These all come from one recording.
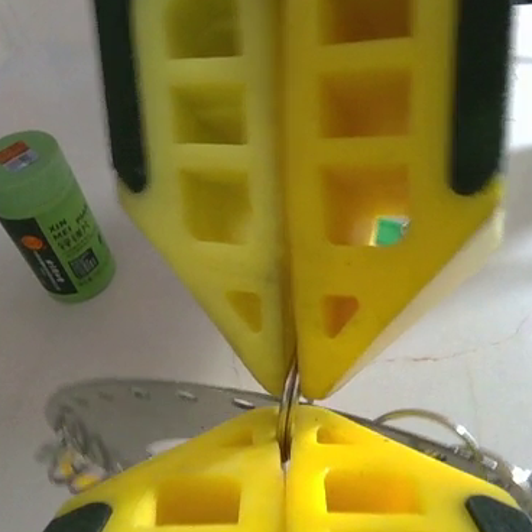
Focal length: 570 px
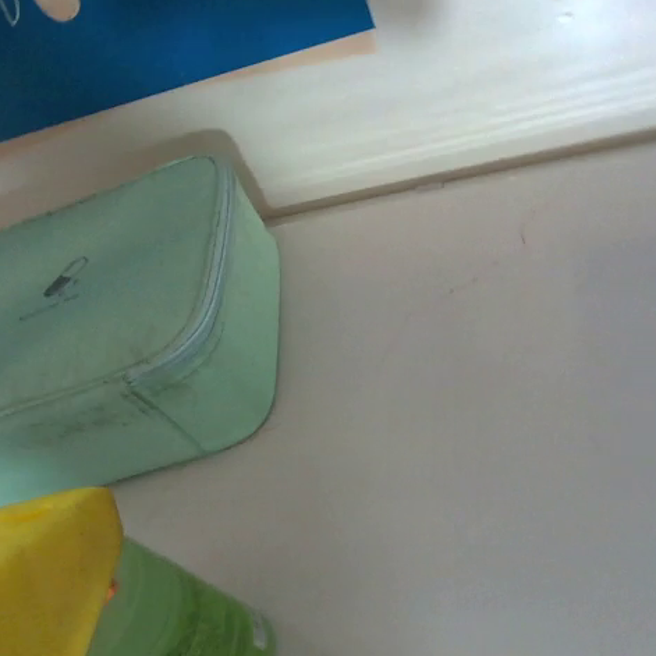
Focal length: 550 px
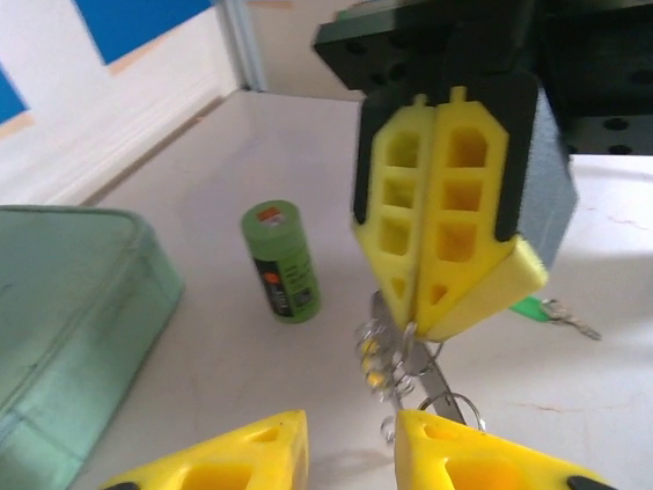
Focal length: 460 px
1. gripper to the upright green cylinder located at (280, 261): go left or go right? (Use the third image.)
Should be left.
